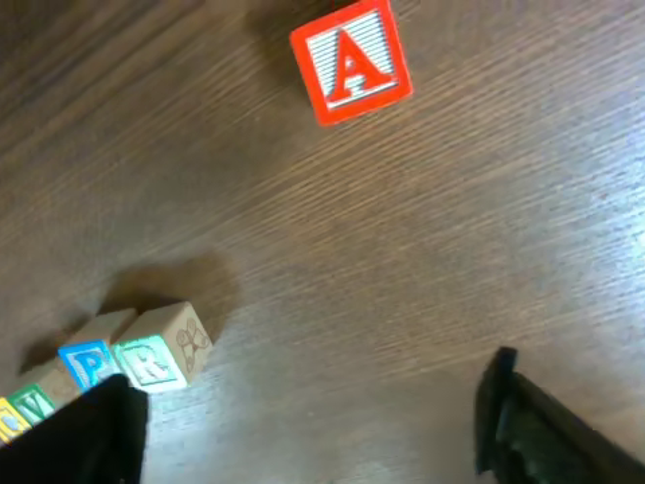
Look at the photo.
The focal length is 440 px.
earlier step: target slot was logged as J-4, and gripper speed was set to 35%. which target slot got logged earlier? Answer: slot J-4
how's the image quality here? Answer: it's a bit soft and blurry, with a bright glare on the right side of the surface.
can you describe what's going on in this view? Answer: a few wooden letter blocks sit on a dark brown wood-grain surface. one block is off by itself near the top, while the others are lined up in a row at the lower left. two dark gripper fingers poke in from the bottom corners.
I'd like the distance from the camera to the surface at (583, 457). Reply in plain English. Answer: Estimated at 6.3 cm.
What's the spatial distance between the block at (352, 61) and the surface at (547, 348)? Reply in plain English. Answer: My estimate is 14.7 cm.
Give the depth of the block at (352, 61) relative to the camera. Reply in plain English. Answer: 13.3 cm or so.
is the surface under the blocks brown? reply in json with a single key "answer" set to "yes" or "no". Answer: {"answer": "yes"}
